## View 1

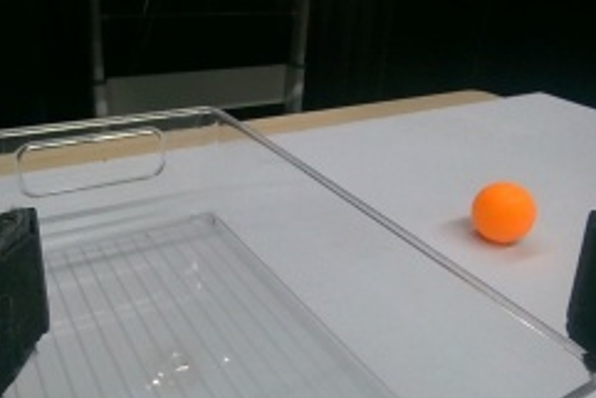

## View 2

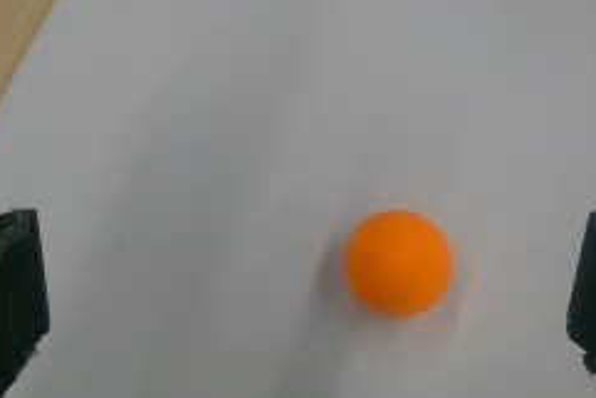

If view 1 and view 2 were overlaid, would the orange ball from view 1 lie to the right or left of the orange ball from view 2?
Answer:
Right.
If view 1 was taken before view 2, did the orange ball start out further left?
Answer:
No.
